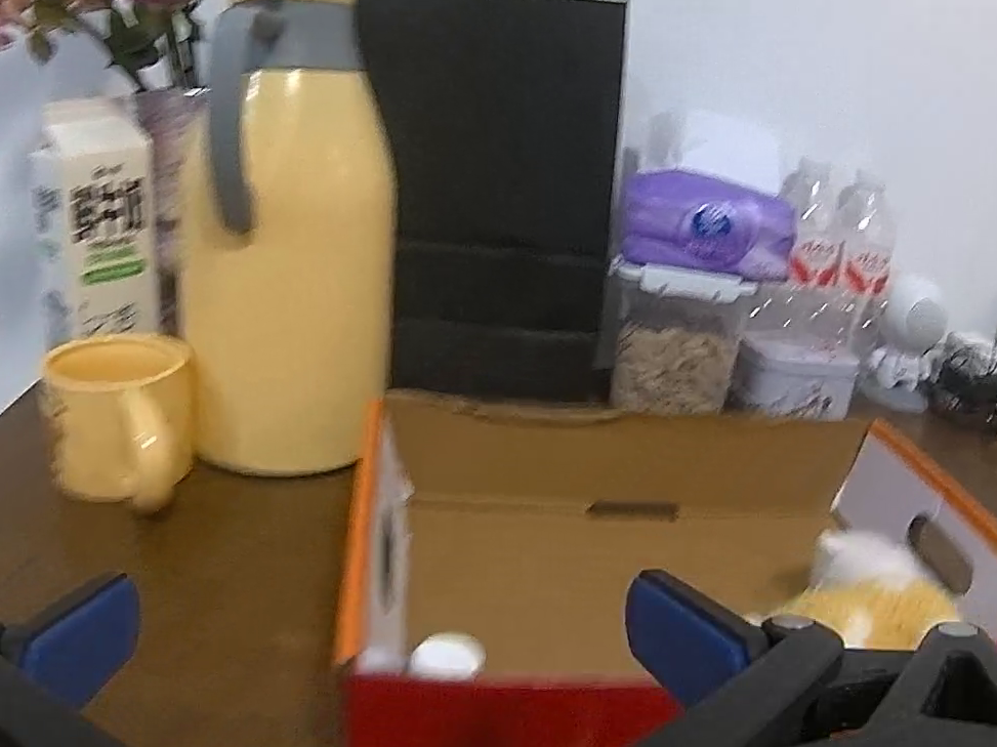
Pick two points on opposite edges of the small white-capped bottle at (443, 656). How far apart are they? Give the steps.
Actual size ≈ 3.3 cm
Opposite edges: (410, 656), (485, 656)
Apparent size = 485 − 410 = 75 px
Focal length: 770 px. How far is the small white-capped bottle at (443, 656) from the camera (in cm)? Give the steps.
Depth = focal length × actual size ÷ apparent size = 770 × 3.3 ÷ 75 = 33.9 cm
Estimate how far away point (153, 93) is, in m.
0.529
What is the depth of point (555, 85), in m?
0.522
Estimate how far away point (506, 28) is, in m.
0.514
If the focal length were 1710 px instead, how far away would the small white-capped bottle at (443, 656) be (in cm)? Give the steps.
Depth = focal length × actual size ÷ apparent size = 1710 × 3.3 ÷ 75 = 75.2 cm
